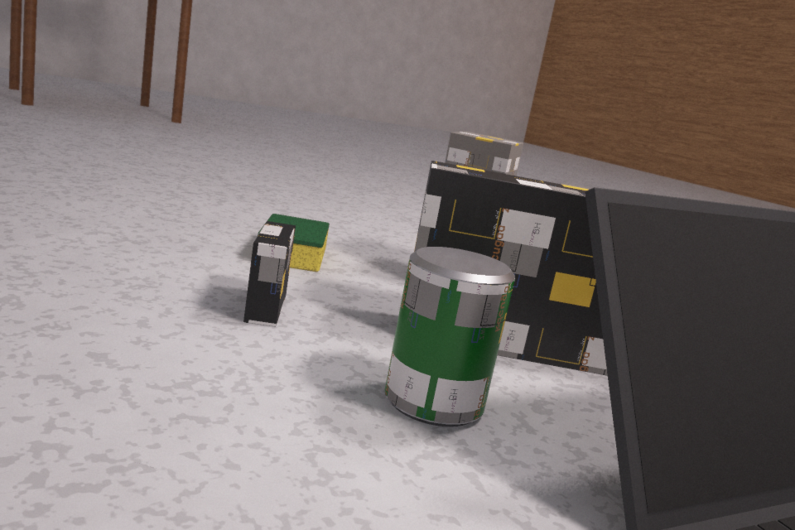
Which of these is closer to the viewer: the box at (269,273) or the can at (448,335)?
Pretty sure it's the can.
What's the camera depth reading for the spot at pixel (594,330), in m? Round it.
0.60m.
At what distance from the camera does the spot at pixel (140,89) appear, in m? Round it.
It's roughly 2.90m from the lens.
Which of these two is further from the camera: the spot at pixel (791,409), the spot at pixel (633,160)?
The spot at pixel (633,160) lies farther out.
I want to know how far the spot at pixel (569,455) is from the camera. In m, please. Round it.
The camera is 0.45m from the spot at pixel (569,455).
